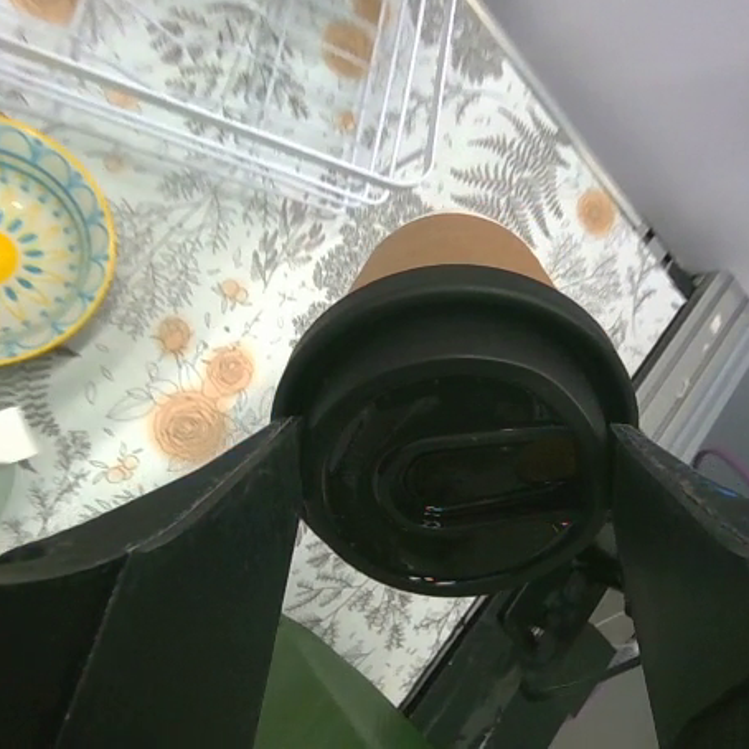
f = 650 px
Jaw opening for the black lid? Approximately 7.6 cm.
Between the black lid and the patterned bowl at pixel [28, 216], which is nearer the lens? That's the black lid.
